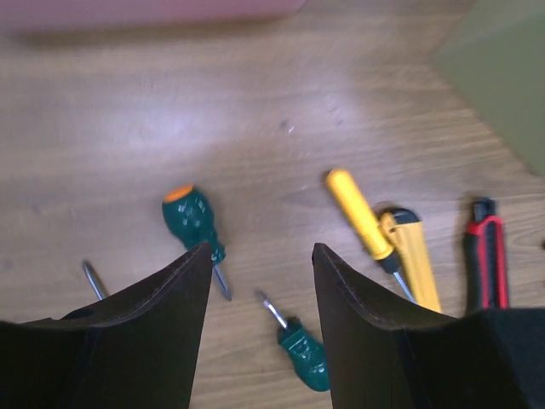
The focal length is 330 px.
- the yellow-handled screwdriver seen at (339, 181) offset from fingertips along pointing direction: 98 mm
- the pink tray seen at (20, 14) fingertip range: 189 mm
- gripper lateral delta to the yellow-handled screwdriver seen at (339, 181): Right 56 mm
